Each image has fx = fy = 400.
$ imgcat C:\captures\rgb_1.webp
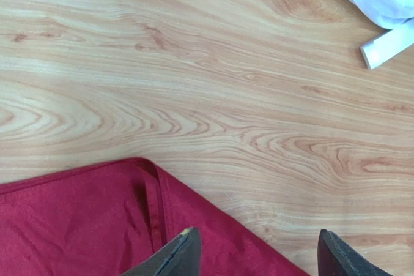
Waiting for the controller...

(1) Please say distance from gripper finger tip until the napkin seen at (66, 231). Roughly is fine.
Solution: About 10 inches
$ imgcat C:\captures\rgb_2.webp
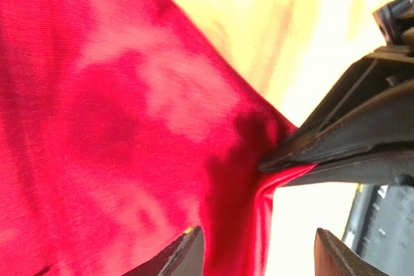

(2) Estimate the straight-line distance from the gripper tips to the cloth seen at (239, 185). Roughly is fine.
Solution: About 3 inches
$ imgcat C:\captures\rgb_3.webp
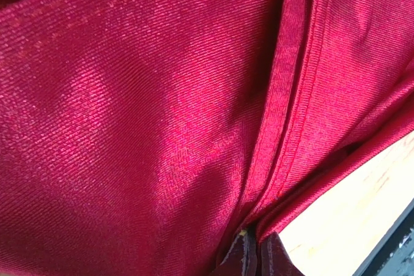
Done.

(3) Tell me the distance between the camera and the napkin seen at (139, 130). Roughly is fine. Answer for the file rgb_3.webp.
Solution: About 4 inches
